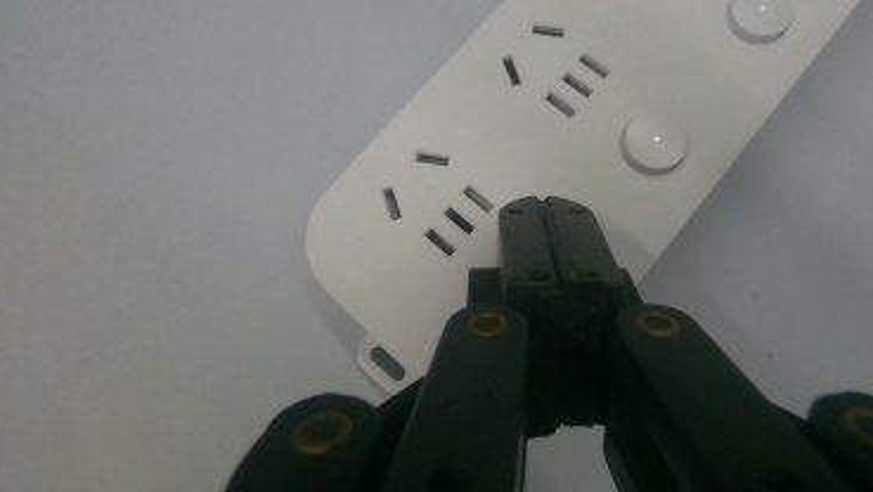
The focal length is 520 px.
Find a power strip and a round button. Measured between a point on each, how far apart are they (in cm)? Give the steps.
Power strip: pixel (606, 93), depth ≈ 11.5 cm
Round button: pixel (760, 10), depth ≈ 11.8 cm
Offset across the image ≈ 4.1 cm
Depth offset = 11.8 − 11.5 = 0.3 cm
Distance = √(offset across the image² + depth offset²) = √(4.1² + 0.3²) = 4.1 cm
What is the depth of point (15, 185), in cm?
15.1
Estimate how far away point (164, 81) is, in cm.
15.6
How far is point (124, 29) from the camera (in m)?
0.161
